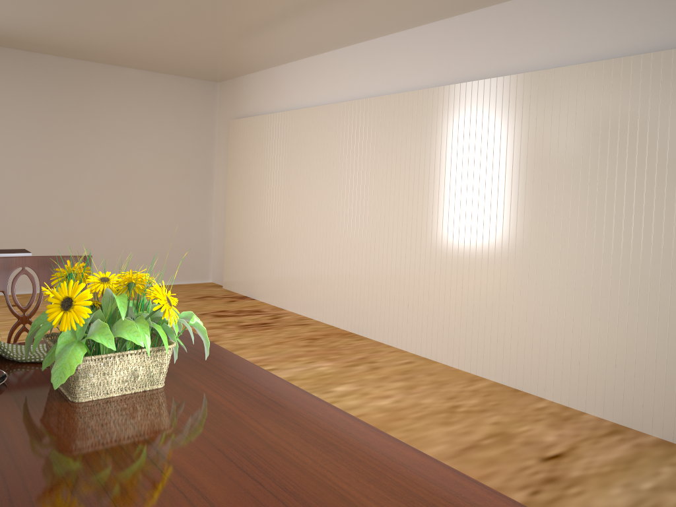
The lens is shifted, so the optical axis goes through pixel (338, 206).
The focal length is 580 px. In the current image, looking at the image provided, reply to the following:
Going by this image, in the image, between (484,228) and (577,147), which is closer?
(577,147)

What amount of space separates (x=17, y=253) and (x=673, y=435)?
10.8 ft

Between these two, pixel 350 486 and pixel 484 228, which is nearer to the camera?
pixel 350 486

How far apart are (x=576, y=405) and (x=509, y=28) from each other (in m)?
2.34

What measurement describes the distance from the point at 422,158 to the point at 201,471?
3.64 m

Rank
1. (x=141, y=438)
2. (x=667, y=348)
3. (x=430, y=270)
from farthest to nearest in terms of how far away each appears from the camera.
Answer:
(x=430, y=270) → (x=667, y=348) → (x=141, y=438)

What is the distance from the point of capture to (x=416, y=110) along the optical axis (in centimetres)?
433

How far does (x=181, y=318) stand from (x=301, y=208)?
4340 millimetres

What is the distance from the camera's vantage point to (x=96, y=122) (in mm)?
6312

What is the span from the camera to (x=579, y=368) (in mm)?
3273

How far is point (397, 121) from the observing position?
177 inches

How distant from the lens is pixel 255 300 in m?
6.14

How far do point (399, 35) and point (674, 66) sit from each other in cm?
218

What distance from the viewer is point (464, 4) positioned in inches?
153

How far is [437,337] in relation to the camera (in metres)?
4.12

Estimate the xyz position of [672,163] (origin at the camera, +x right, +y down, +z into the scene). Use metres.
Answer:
(1.66, -0.22, 2.90)

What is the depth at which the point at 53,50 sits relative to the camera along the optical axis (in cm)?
580

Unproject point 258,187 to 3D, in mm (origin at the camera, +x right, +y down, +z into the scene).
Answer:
(-842, -201, 6178)

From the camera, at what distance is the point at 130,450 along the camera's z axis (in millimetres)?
852

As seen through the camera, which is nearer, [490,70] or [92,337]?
[92,337]

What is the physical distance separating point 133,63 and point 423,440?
506cm

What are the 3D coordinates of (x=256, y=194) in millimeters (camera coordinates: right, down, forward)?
(-868, -132, 6211)

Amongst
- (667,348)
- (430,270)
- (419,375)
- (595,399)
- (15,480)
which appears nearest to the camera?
(15,480)
